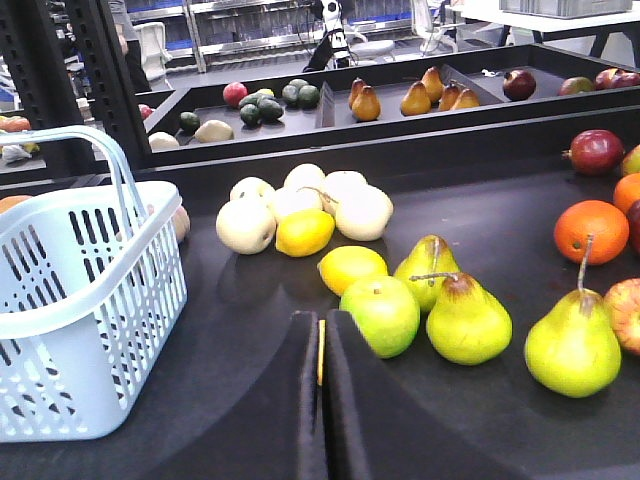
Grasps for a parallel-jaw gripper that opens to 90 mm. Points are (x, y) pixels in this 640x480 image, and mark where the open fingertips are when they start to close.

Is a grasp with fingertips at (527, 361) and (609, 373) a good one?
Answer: No

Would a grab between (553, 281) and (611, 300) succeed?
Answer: Yes

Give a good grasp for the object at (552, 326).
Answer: [[548, 302], [632, 332]]

